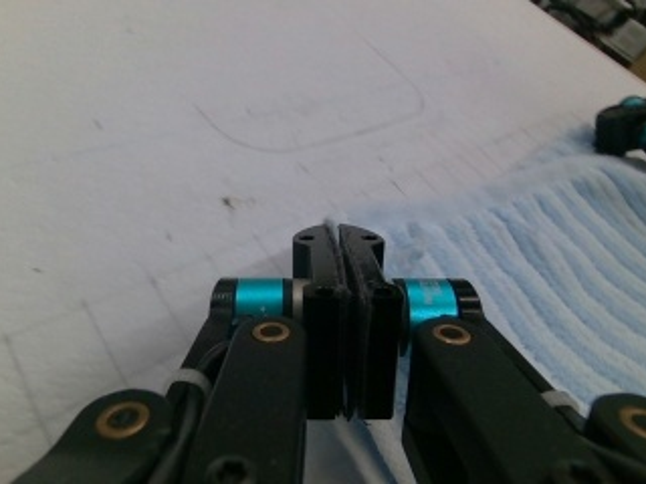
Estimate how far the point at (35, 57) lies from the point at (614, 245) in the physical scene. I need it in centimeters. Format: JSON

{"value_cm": 26.5}

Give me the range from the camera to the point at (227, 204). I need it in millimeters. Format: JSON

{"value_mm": 155}

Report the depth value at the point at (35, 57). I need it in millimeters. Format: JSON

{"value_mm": 164}

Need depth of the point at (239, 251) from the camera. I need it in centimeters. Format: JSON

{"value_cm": 14.5}

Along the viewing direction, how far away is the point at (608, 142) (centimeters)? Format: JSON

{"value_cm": 27.0}

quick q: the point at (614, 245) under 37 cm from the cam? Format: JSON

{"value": true}

